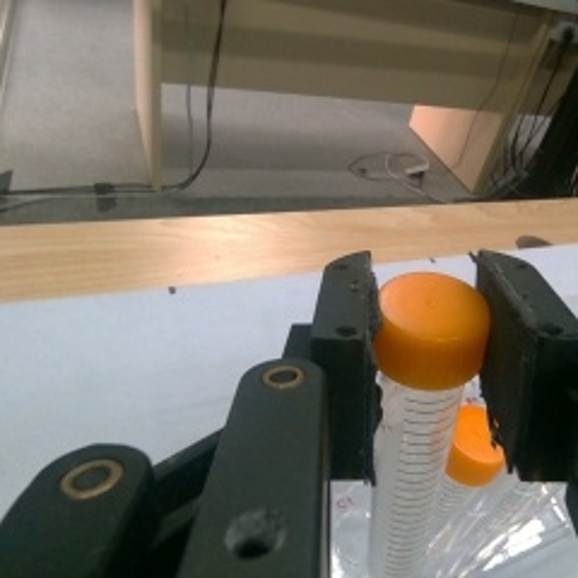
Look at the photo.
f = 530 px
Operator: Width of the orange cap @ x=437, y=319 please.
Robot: The real width of the orange cap @ x=437, y=319 is roughly 2 cm.
